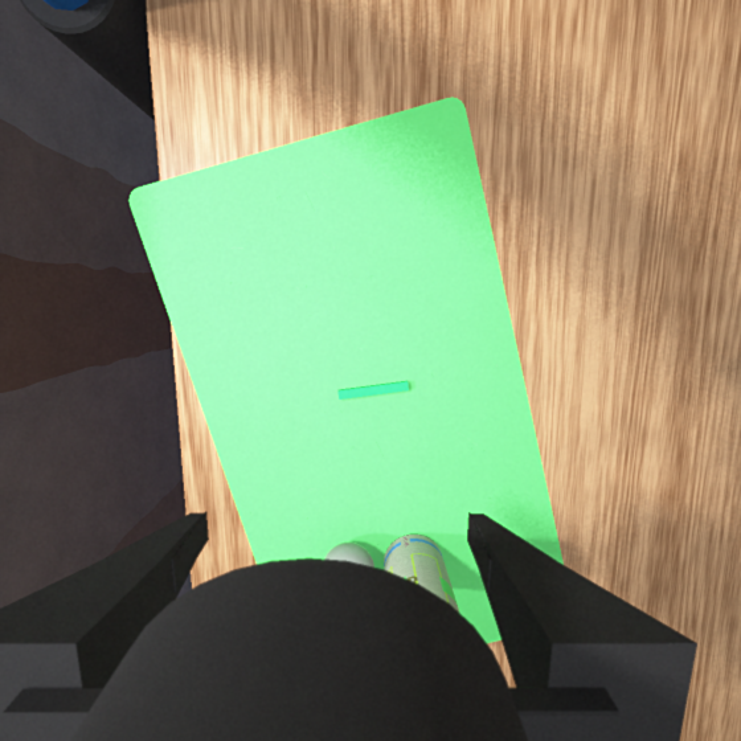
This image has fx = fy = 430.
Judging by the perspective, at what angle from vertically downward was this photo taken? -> Approx. 10 deg.
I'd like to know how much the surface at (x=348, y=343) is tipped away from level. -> Approx. 0 deg.
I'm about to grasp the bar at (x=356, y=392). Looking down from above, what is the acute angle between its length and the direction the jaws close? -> Approx. 8 deg.
